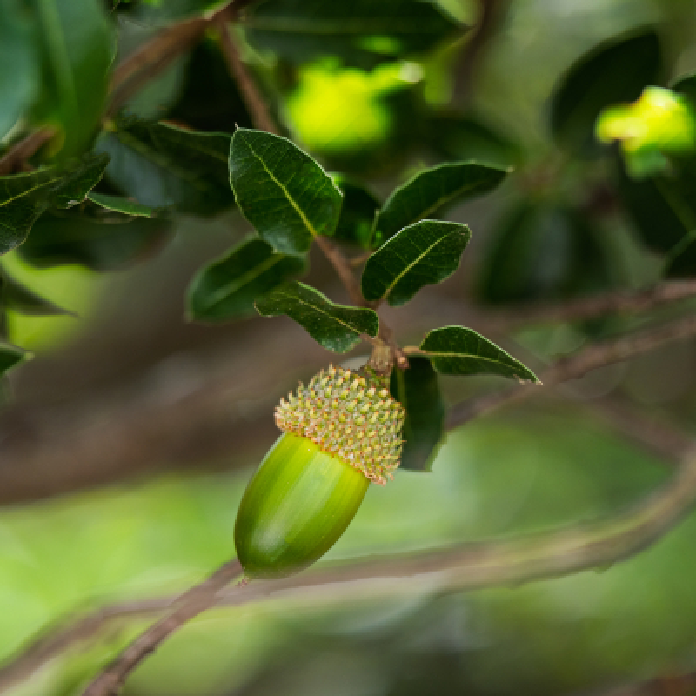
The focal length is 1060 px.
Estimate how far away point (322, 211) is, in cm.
15.7
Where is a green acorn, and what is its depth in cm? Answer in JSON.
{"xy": [317, 472], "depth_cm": 15.0}
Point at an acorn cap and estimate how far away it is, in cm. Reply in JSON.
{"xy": [348, 420], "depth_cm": 15.2}
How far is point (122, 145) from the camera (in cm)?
17.4
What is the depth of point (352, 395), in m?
0.155
